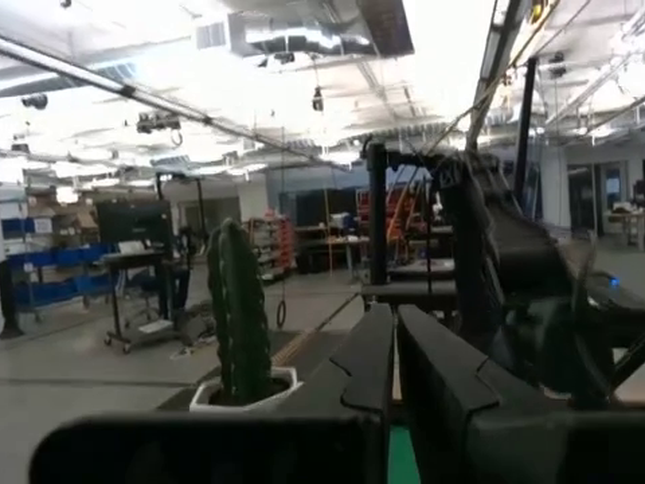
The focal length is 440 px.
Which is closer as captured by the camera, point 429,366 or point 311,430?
point 311,430

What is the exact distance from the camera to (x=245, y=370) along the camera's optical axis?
57.4 centimetres

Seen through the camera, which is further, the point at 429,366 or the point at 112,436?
the point at 429,366

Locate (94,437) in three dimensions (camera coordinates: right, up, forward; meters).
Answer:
(-0.018, -0.016, 0.036)

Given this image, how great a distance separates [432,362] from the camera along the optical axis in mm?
72

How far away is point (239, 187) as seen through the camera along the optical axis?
5.492 m

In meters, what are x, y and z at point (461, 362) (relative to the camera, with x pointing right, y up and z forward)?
(0.023, -0.020, 0.071)

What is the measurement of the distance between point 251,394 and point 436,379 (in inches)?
21.66

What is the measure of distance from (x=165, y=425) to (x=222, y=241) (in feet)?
1.804

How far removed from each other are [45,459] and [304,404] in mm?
31

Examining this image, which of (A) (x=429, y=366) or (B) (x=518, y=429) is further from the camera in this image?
(A) (x=429, y=366)

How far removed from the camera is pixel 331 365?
0.235 feet

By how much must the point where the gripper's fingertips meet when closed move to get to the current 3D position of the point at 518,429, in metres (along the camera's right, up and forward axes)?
(0.002, 0.001, -0.065)

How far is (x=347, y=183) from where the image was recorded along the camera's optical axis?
17.563 ft

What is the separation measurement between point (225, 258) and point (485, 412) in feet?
1.756

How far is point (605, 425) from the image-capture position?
0.033 m

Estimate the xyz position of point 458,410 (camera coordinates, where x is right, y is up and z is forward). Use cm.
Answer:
(1.9, -2.4, 5.9)

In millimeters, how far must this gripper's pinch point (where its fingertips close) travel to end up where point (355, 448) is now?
75

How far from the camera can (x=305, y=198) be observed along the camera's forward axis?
17.688 ft

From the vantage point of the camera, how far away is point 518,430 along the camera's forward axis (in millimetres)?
44

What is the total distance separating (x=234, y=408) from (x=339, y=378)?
21.56 inches

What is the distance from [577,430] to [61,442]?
4.2 cm

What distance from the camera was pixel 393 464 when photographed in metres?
0.632
